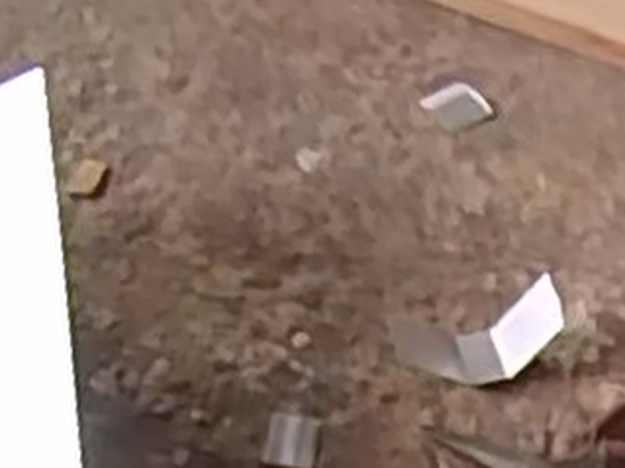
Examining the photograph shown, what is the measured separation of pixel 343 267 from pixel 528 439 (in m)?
0.131

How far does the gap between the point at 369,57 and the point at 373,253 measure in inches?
5.30

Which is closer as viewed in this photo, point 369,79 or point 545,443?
point 545,443

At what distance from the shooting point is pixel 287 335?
29.77 inches

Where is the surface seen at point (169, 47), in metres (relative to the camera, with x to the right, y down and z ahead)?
(-0.079, -0.103, 0.870)

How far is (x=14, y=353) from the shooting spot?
0.656m

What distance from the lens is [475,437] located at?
28.20 inches

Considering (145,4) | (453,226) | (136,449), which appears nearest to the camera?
(136,449)

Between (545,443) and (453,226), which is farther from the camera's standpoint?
(453,226)

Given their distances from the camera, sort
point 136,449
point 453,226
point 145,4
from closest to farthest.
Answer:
1. point 136,449
2. point 453,226
3. point 145,4

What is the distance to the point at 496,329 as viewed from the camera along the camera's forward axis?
2.421ft

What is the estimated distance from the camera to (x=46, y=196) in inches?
27.26

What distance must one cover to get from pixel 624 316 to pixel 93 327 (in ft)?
0.843

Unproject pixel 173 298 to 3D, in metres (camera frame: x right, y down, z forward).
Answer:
(-0.068, 0.032, 0.771)

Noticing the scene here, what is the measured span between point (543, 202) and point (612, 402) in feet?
0.400

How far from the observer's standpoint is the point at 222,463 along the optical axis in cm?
71.3

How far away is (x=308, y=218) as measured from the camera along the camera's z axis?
0.798m

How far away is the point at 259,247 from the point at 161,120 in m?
0.100

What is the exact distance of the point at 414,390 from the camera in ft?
2.402

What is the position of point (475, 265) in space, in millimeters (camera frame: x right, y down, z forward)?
(81, 16, 778)

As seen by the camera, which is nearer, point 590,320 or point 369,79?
point 590,320

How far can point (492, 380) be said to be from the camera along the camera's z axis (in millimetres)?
739

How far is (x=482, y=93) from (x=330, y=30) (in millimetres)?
95
